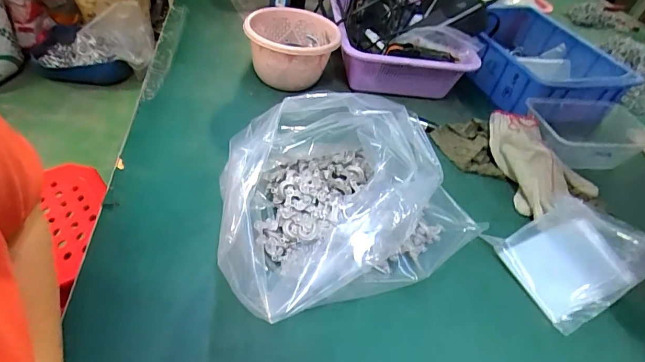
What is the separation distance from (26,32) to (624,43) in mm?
2273

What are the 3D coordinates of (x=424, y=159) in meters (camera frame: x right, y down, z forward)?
(0.090, -0.019, 0.381)

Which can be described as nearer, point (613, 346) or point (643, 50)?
point (613, 346)

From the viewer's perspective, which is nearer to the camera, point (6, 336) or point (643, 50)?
point (6, 336)

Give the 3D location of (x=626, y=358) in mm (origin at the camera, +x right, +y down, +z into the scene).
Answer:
(281, 166, 410)

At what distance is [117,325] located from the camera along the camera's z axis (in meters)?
0.342

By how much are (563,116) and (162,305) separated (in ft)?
2.224

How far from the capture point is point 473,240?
47.8cm

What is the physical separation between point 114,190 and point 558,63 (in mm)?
647

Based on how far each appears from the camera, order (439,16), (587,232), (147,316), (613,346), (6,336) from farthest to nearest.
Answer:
1. (439,16)
2. (587,232)
3. (613,346)
4. (147,316)
5. (6,336)

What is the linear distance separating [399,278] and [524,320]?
0.433ft

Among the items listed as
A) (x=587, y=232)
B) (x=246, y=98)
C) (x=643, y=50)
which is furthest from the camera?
(x=643, y=50)

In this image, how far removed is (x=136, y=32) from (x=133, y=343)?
6.530ft

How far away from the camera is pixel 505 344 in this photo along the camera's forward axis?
0.402m

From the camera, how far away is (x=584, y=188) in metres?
0.582

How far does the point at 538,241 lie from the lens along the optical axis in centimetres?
48.1

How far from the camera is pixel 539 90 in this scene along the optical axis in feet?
2.170

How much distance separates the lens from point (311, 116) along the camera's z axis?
40.8 centimetres

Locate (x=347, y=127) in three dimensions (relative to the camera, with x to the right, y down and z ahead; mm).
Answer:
(24, -55, 428)

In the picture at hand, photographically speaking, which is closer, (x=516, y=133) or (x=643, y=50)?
(x=516, y=133)

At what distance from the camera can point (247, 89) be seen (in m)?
0.674

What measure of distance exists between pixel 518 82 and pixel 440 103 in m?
0.117

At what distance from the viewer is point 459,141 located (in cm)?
61.2
